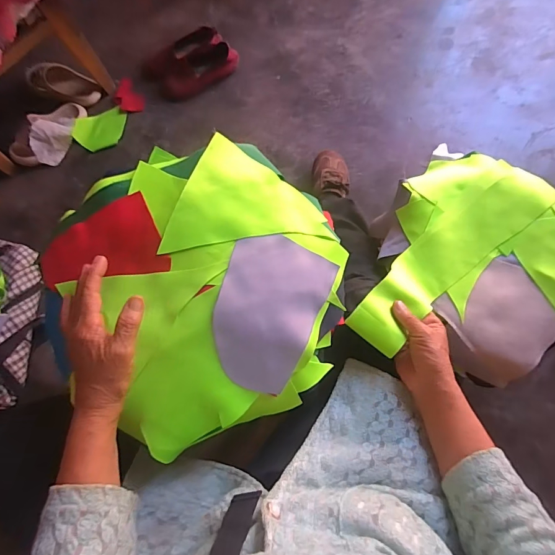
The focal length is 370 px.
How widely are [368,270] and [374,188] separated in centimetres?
44.0

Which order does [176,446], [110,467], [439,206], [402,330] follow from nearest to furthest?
[110,467] → [176,446] → [402,330] → [439,206]

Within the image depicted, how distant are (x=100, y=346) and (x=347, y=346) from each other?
301 millimetres

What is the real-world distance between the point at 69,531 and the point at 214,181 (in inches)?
14.40

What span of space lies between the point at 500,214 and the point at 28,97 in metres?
1.246

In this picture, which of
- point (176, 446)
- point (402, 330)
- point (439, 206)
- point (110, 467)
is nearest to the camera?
point (110, 467)

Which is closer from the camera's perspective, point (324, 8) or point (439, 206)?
point (439, 206)

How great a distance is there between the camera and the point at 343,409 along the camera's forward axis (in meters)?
0.470

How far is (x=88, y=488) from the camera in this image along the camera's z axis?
329 mm

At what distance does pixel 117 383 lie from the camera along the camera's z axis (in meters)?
0.359

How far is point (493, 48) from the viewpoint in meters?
1.040

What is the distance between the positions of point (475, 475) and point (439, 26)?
1199 mm

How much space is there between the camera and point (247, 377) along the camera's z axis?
0.404 meters

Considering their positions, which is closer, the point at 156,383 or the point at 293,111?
the point at 156,383

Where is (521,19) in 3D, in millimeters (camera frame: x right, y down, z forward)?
(707, -746, 1054)

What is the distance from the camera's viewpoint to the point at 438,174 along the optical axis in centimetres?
62.1

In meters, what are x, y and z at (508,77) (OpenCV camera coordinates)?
(0.648, -0.560, 1.023)

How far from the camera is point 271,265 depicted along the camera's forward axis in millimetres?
421

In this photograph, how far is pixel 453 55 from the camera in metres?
1.044

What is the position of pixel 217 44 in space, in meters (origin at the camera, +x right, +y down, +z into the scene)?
(-0.162, -0.635, 1.009)

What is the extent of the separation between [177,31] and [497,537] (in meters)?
1.312

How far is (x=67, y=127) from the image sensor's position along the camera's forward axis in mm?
1012

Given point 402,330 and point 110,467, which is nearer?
point 110,467
